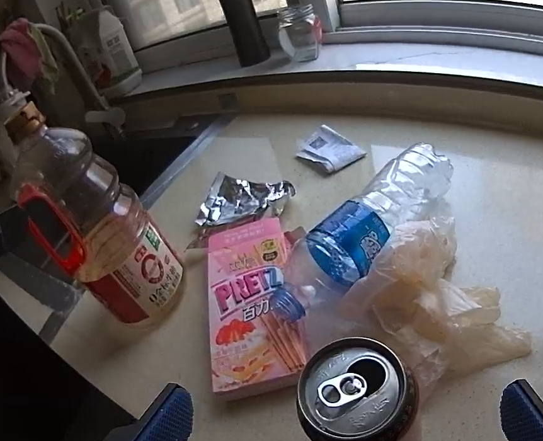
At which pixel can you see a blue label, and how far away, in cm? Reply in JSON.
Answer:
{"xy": [373, 228], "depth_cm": 30.9}

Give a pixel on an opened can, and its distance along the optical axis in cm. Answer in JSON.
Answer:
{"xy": [356, 398], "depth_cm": 16.1}

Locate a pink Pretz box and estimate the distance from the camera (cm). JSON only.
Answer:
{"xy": [252, 310], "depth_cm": 33.1}

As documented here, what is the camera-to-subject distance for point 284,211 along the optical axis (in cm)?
45.5

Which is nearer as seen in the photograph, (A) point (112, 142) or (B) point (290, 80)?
(B) point (290, 80)

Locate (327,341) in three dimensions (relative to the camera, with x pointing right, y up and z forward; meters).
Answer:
(0.046, -0.102, 0.313)

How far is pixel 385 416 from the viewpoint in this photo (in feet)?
0.499

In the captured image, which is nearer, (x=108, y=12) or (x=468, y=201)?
(x=468, y=201)

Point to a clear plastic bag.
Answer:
[436, 298]

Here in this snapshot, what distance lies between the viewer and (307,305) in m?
0.304

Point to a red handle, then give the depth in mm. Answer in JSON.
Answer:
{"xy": [70, 259], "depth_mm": 337}

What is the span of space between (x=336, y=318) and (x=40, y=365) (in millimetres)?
1156

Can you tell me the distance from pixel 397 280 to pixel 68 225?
0.286 metres

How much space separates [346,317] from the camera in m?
0.305

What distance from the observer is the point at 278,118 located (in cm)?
63.5

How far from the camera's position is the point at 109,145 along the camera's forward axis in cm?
89.2

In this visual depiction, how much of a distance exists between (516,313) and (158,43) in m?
0.978

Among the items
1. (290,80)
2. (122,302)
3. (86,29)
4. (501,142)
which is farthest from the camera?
(86,29)

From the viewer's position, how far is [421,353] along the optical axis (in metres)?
0.258

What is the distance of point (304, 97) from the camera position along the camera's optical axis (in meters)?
0.607

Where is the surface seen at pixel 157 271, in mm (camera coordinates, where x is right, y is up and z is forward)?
(-113, -47, 369)

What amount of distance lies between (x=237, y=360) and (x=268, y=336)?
0.032 metres
